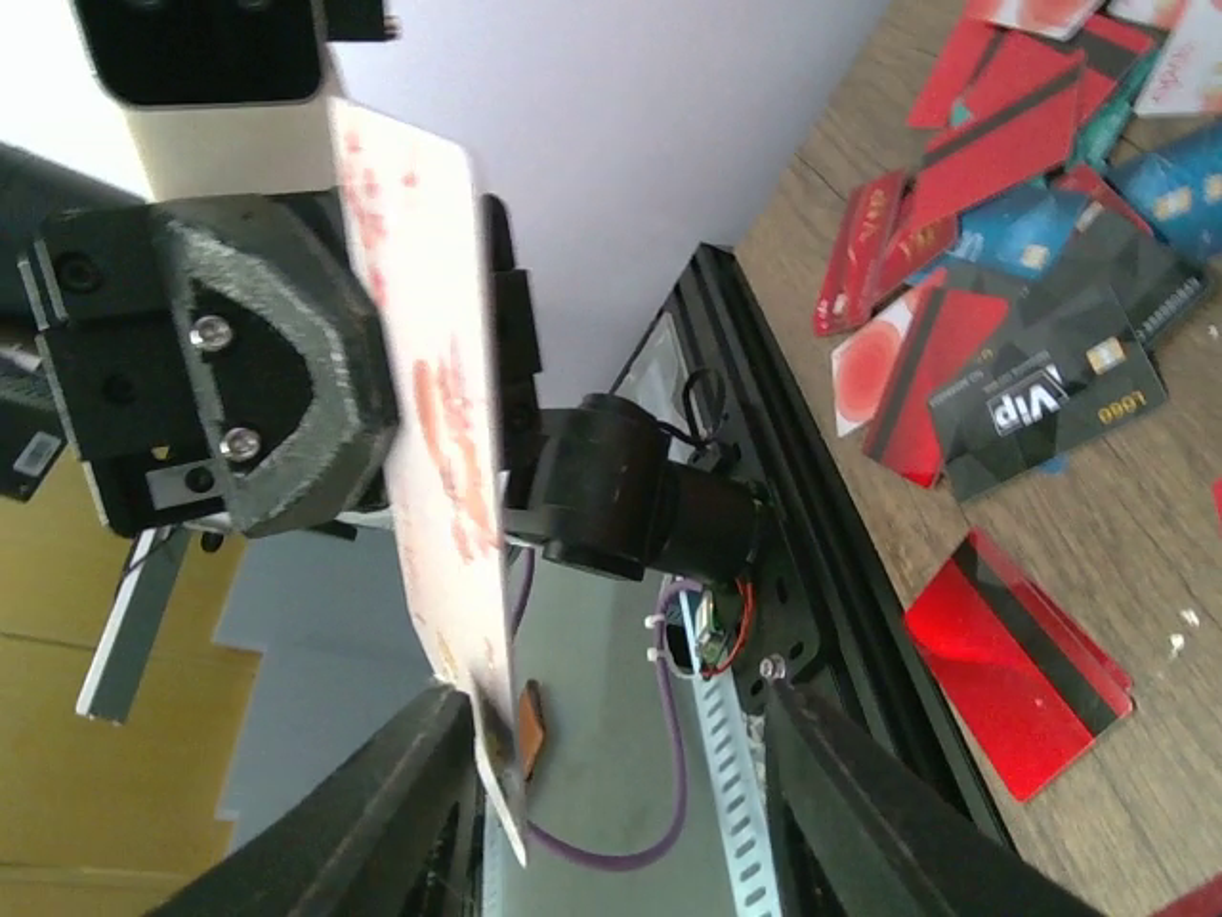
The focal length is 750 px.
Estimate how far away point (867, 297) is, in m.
0.401
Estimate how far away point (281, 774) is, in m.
3.141
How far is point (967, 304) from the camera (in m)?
0.326
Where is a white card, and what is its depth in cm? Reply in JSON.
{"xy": [417, 247], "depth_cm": 7.3}
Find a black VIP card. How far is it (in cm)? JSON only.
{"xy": [1066, 377], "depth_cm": 27.7}
